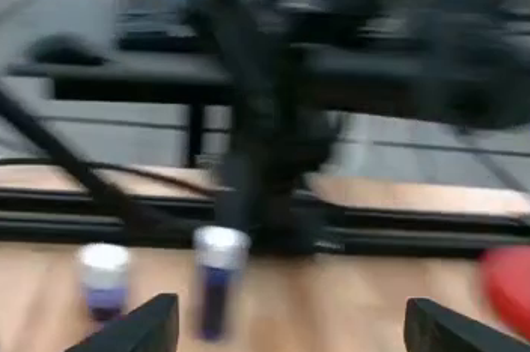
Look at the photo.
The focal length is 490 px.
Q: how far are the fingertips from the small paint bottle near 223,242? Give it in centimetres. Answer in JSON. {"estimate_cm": 26.5}
